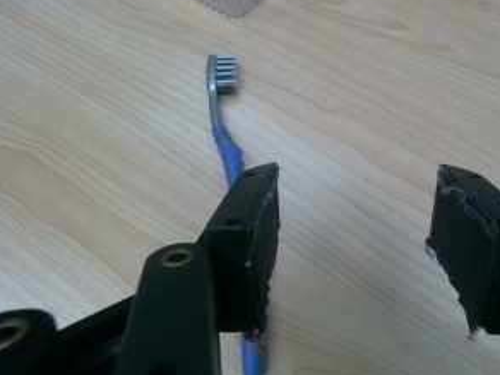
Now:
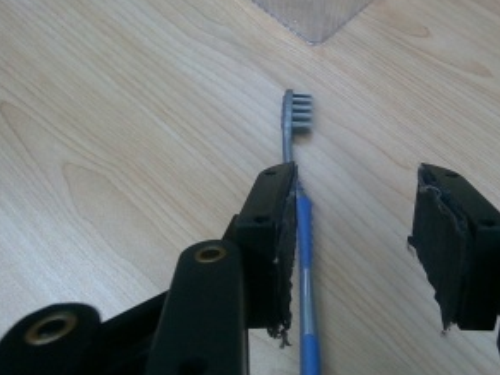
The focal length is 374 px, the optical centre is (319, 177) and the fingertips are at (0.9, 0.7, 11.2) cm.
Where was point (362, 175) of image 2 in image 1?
[291, 124]
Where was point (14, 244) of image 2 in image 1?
out of view
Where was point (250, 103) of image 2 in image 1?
[177, 74]
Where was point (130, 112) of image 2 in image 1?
[56, 93]
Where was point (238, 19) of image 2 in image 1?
[162, 5]
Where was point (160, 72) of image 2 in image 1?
[85, 56]
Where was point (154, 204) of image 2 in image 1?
[82, 172]
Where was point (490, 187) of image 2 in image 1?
[416, 120]
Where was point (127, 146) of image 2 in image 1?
[53, 123]
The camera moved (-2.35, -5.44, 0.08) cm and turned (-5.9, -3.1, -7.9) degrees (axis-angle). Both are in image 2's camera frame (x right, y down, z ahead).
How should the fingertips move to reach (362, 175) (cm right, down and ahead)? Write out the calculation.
Same point in image 1: (291, 124)
Lens distortion: small
Corrected for the turn = (291, 124) rotated by (5.9, 3.1, 7.9) degrees = (321, 82)
Shift in y = 82 − 175 = -93 px
Pixels from centre = 82 − 177 = -95 px
Depth = (focal length × move down − pixels from centre × move ahead) ÷ shift = (374 × (-5.44) − (-95) × 0.08) ÷ (-93) = (-2034.56 − (-7.6)) ÷ (-93) = -2026.96 ÷ (-93) = 21.8 cm
Right of the camera = (x − centre x) × depth ÷ focal length = (362 − 319) × 21.8 ÷ 374 = 2.5 cm
Down from the camera = (y − centre y) × depth ÷ focal length = (175 − 177) × 21.8 ÷ 374 = -0.1 cm
Offset = (right, down, depth) − fingertips = (2.5, -0.1, 21.8) − (0.9, 0.7, 11.2) = (1.6, -0.8, 10.6) cm
Would the fingertips close on that exact spot? no
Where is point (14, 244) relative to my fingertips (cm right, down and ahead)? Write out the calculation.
Same point in image 1: out of view, so can't triangulate
Depth by eye ≈ 18.8 cm
Right of the camera ≈ -15.5 cm
Down from the camera ≈ 3.4 cm
Offset = (right, down, depth) − fingertips = (-15.5, 3.4, 18.8) − (0.9, 0.7, 11.2) = (-16.4, 2.7, 7.6) cm
Would the fingertips close on that exact spot? no
